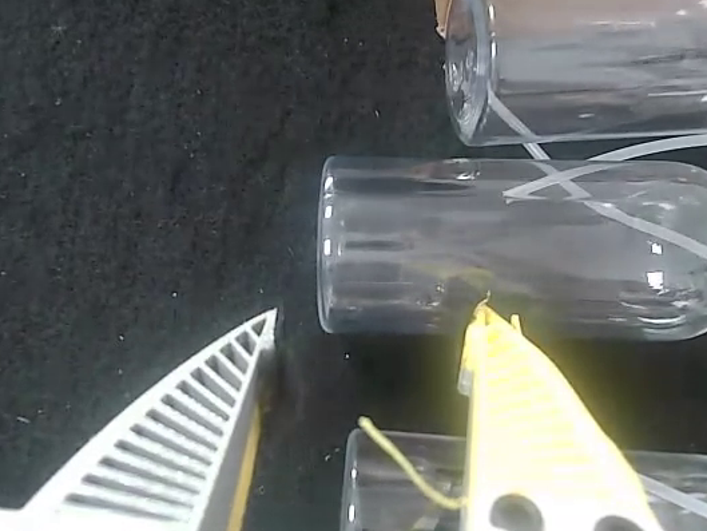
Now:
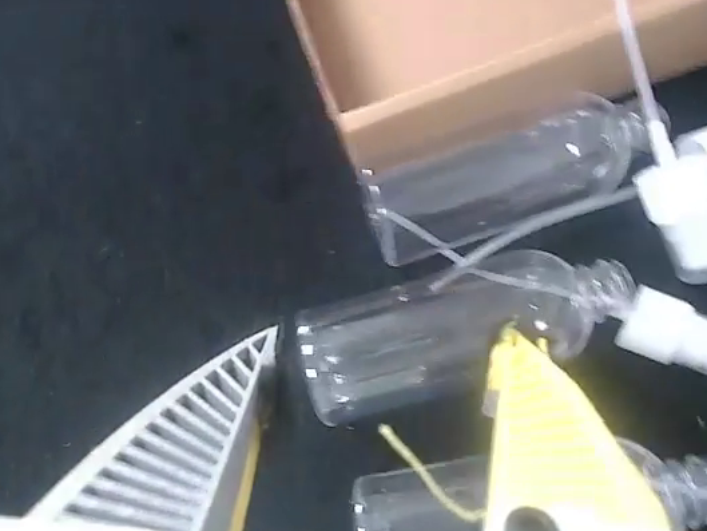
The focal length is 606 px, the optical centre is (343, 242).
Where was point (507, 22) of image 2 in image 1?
out of view
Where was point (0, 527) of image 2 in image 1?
on the gripper
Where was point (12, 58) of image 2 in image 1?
out of view
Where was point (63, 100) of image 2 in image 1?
out of view
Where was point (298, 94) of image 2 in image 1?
out of view
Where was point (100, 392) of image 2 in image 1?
out of view
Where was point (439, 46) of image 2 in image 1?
out of view
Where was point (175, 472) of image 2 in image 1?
on the gripper
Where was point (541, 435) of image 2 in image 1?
on the gripper
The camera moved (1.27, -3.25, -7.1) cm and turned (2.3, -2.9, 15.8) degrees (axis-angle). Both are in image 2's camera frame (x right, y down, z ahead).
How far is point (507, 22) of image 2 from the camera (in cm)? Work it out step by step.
Match in image 1: out of view, so can't triangulate
Depth by eye ≈ 27.7 cm
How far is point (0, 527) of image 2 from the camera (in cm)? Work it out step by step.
Match in image 1: it moves with the camera, so can't triangulate
Depth by eye ≈ 7.3 cm
